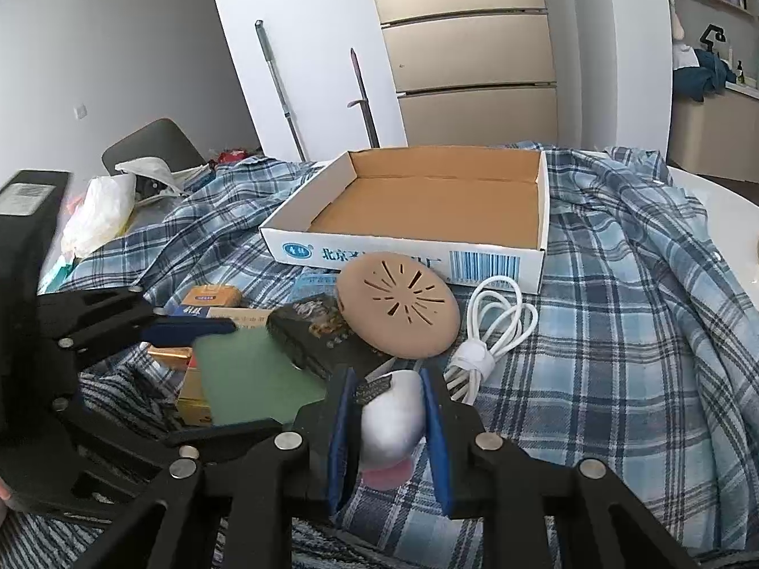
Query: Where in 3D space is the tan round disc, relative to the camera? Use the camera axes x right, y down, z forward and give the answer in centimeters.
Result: (1.0, 1.5, 20.3)
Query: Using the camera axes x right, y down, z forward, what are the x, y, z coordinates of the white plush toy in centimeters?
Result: (0.3, 3.5, 9.5)
